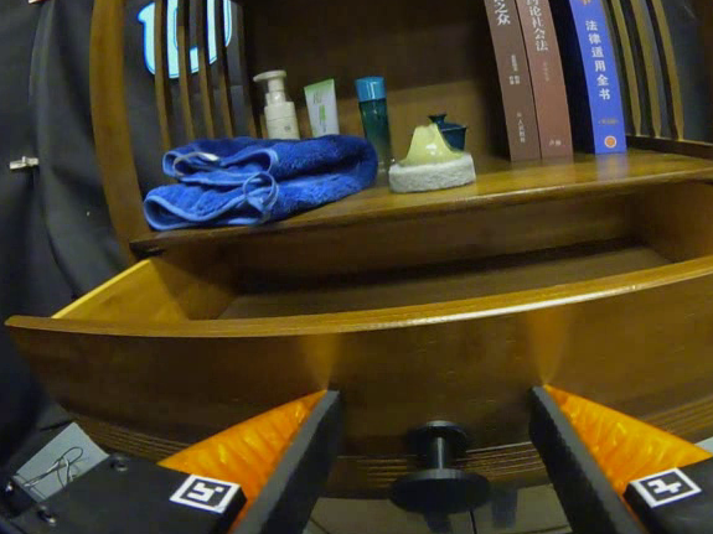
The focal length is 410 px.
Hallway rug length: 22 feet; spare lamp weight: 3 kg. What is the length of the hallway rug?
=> The hallway rug is 22 feet long.
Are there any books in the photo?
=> Yes, there are books standing upright on the shelf.
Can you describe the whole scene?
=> A wooden unit with a curved front has its drawer pulled open, and the part of the drawer in view looks empty. On the shelf above are a folded blue towel, several toiletry containers, a yellowish item on a white fuzzy base, and upright books with Chinese text on their spines. A gripper with orange pads and black-and-white markers reaches in from the bottom, and dark fabric hangs on the left.
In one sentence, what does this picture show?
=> A two-fingered gripper faces a piece of wooden furniture with an open drawer and a shelf of toiletries, a towel and books above it.
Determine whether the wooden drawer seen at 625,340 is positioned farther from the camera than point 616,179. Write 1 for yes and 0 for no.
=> 0
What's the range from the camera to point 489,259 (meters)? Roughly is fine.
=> 0.42m
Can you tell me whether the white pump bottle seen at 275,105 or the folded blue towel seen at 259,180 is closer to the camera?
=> The folded blue towel
